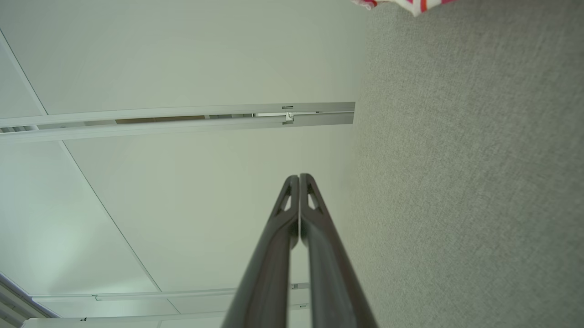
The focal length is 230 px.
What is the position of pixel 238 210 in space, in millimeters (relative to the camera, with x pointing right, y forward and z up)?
(-228, 941, -196)

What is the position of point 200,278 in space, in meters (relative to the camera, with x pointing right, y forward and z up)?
(-0.501, 1.199, -0.618)

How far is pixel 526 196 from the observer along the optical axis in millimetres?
119

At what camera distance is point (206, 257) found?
1102 mm

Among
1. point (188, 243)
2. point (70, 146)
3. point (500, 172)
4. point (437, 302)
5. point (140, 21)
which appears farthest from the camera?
point (188, 243)

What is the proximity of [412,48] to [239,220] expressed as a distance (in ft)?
2.989

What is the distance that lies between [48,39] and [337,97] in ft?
2.755

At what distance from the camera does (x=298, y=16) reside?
58.2 cm

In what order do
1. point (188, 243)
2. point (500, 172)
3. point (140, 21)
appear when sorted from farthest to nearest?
point (188, 243) → point (140, 21) → point (500, 172)

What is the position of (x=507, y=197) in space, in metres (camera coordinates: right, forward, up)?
(0.127, 0.129, -0.020)

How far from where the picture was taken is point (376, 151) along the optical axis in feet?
0.993

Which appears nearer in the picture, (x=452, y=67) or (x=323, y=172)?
(x=452, y=67)

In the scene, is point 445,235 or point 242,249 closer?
point 445,235

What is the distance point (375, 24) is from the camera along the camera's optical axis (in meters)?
0.300

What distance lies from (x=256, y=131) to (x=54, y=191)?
858 millimetres

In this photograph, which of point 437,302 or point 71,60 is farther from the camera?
point 71,60

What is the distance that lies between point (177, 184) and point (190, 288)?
751mm

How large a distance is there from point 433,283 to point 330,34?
0.616 metres

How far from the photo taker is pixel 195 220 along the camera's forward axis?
0.966m

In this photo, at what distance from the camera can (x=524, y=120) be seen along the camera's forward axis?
11.8 cm

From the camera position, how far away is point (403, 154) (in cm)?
23.4

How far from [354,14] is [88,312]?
211.0 centimetres

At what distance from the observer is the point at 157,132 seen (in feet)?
2.426
